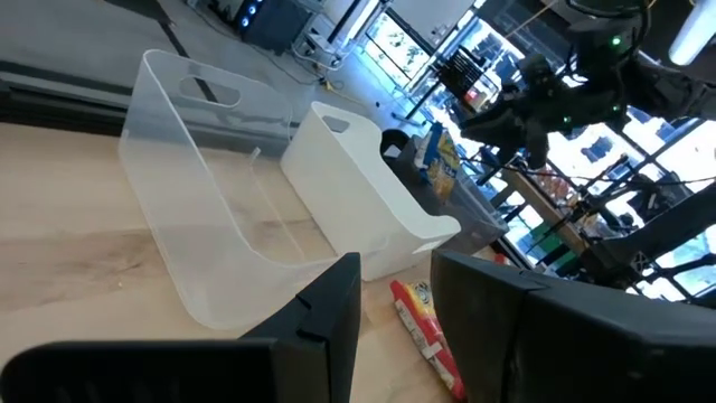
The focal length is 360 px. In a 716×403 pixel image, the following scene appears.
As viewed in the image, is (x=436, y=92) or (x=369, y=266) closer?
(x=369, y=266)

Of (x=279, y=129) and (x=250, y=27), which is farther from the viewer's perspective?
(x=250, y=27)

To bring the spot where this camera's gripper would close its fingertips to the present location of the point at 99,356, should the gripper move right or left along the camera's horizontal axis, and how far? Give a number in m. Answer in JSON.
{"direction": "left", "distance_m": 0.035}

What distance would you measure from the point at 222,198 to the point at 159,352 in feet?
0.577

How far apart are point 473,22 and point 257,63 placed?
2.342m

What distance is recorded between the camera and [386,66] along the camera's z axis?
13.372 ft

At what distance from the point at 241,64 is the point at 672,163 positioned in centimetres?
370.4

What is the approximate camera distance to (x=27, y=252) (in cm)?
19.1

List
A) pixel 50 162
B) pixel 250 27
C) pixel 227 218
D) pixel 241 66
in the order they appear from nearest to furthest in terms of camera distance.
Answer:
pixel 227 218
pixel 50 162
pixel 241 66
pixel 250 27

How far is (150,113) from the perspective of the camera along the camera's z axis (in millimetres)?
239

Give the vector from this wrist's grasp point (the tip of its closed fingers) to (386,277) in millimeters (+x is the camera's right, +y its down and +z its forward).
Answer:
(18, 61, 297)

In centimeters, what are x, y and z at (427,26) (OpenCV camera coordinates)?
(70.4, -191.0, 383.9)

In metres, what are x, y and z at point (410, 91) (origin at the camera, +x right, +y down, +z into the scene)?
(0.542, -1.286, 4.071)

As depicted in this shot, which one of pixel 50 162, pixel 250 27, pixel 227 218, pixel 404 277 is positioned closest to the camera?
pixel 227 218

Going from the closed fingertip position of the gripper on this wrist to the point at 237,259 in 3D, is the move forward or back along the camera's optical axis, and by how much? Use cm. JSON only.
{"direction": "forward", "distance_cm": 8.7}

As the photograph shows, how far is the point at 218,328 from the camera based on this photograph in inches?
9.20

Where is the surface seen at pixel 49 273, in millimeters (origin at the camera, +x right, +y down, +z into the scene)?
(-167, 36, 192)

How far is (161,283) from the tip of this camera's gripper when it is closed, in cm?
18.5

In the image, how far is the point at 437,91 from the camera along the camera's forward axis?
3.999 m

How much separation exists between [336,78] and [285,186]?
3493mm

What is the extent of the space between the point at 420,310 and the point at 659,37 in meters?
4.493

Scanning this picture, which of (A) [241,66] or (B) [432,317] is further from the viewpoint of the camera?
(A) [241,66]

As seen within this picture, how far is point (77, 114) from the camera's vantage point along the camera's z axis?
0.254m

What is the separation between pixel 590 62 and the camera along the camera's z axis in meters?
0.440

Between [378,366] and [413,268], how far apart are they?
6.98 inches

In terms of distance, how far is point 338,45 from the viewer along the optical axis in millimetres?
3711

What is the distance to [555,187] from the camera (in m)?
2.402
